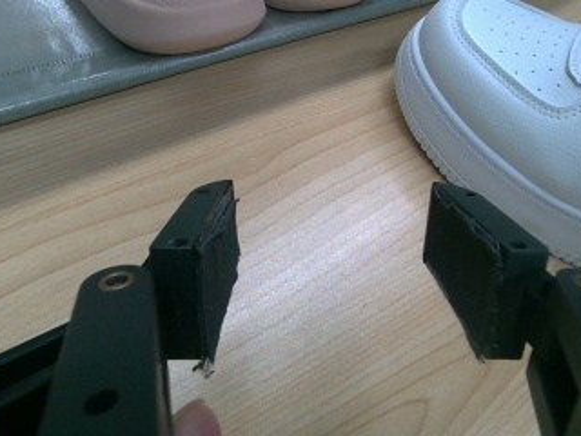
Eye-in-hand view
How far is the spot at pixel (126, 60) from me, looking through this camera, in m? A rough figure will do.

0.21 meters

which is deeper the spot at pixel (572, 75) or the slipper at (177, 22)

the slipper at (177, 22)

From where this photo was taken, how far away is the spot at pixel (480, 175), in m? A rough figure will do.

0.19 meters

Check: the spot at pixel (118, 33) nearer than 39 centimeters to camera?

yes

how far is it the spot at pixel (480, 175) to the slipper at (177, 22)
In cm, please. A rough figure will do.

16 centimeters

